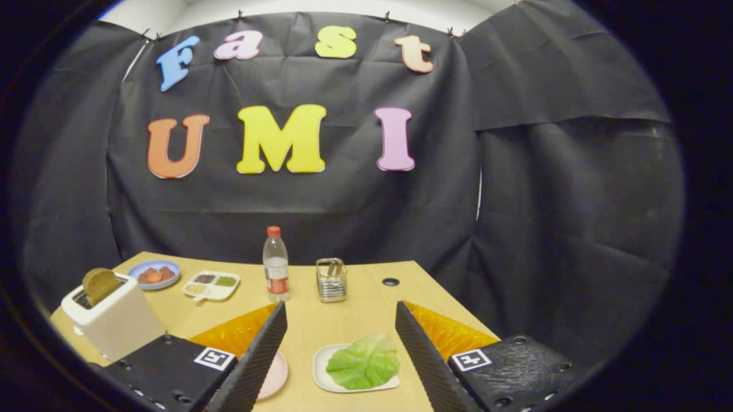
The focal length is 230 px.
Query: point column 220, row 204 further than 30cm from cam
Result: yes
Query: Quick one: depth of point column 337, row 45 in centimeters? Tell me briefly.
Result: Roughly 79.4cm.
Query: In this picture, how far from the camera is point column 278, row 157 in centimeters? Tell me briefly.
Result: Somewhere near 83.7cm.
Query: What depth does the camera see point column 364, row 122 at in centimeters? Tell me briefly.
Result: About 88.7cm from the camera.
